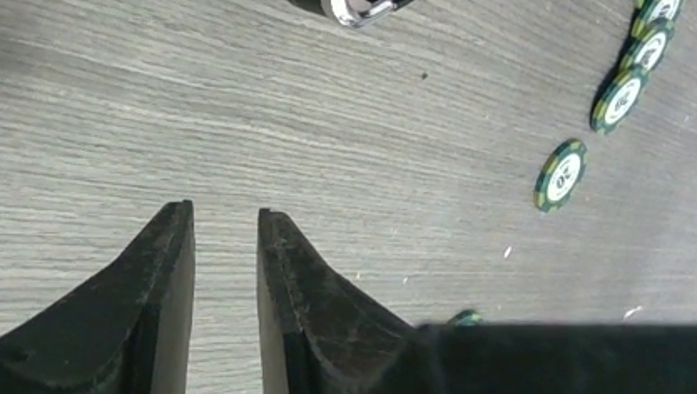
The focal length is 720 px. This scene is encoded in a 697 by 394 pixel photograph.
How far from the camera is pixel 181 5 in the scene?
0.183 m

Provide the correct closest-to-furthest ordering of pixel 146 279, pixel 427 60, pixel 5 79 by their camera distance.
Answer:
pixel 146 279
pixel 5 79
pixel 427 60

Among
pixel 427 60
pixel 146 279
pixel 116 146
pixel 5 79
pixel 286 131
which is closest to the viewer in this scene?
pixel 146 279

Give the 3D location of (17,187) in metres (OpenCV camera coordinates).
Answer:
(-0.084, -0.002, 0.173)

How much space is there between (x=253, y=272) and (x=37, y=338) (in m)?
0.179

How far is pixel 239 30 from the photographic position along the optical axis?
20.1 cm

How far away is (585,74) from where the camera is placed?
35.9 centimetres

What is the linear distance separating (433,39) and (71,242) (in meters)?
0.147

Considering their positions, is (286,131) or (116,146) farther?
(286,131)

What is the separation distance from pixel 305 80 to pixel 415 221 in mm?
104

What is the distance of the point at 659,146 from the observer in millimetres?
464

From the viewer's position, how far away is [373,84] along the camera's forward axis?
0.253 m

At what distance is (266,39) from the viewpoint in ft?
0.687

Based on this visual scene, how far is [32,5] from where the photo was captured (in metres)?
0.154

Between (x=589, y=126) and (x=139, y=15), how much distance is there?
0.896ft

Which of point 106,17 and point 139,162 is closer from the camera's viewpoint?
point 106,17

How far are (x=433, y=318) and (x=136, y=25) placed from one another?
0.232m

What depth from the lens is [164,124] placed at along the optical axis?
0.646 feet

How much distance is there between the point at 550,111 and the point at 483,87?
63 mm

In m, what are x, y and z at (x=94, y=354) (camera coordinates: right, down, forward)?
(-0.025, 0.016, 0.070)

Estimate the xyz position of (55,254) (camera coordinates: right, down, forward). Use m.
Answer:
(-0.081, 0.016, 0.191)

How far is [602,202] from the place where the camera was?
44.5 cm

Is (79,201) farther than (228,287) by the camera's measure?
No
